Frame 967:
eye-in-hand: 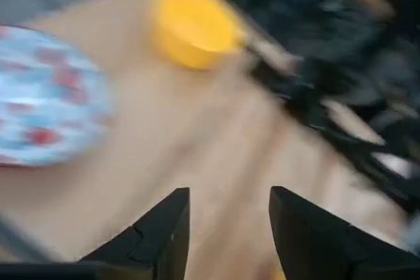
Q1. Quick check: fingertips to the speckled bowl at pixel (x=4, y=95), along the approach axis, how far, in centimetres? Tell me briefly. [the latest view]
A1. 15.6 cm along the approach axis.

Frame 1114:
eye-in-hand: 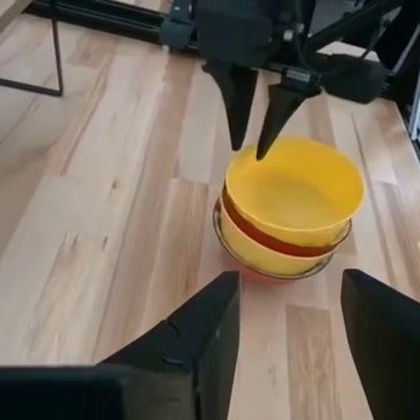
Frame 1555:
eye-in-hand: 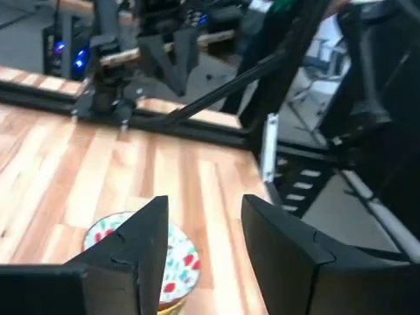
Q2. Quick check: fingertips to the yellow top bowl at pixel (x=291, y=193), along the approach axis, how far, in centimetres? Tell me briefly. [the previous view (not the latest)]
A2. 25.4 cm from the fingertips.

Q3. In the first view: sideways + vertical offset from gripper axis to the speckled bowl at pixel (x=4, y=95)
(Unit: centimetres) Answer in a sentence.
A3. Move the gripper 17.8 cm to the left and 1.1 cm up.

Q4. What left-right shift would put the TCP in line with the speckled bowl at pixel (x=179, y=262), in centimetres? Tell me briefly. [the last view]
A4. Roughly 1.4 cm to the left.

